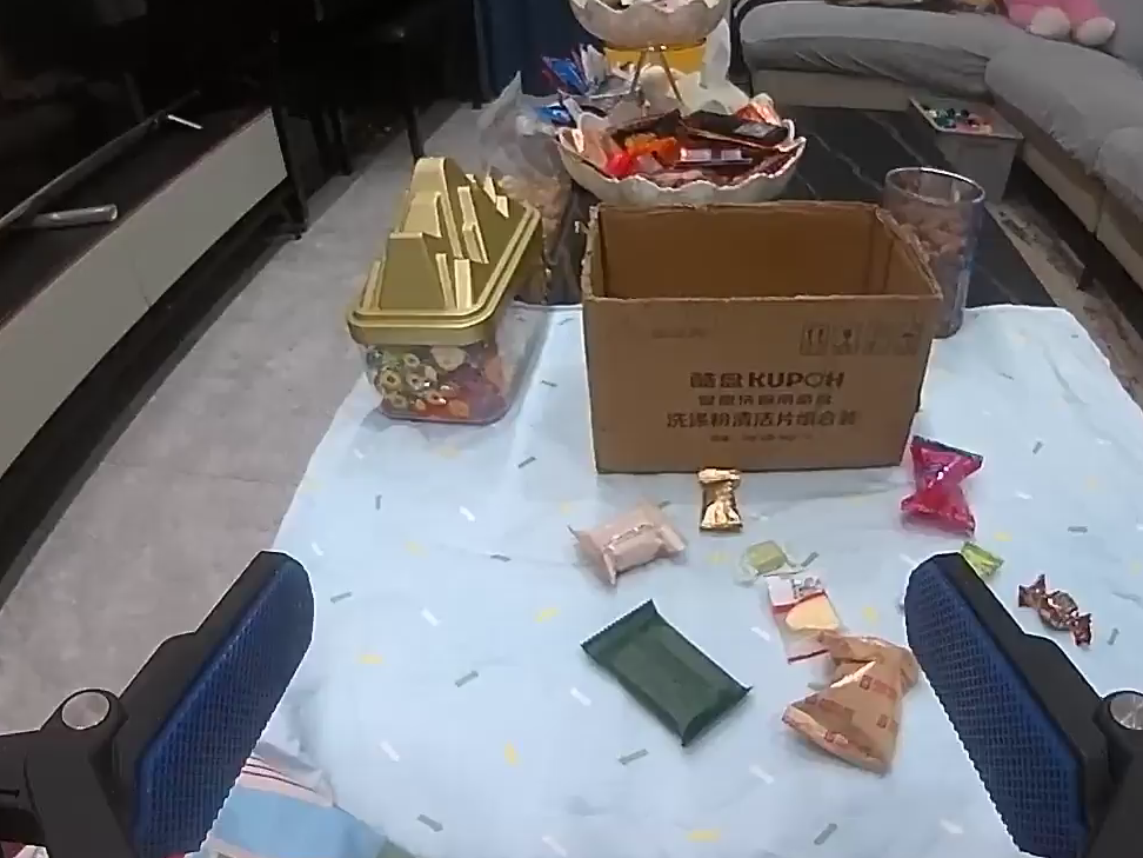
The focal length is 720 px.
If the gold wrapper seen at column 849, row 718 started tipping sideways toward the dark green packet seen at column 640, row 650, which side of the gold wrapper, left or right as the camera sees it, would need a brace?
left
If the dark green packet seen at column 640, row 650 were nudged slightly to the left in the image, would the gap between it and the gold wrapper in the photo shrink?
no
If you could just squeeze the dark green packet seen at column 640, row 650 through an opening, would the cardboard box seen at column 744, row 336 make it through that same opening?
no
